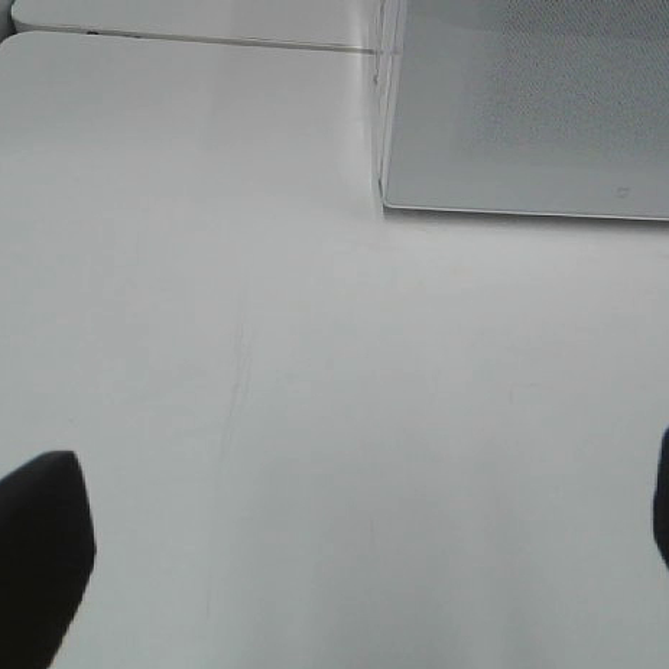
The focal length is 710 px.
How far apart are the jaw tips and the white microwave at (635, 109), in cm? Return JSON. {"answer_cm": 42.1}
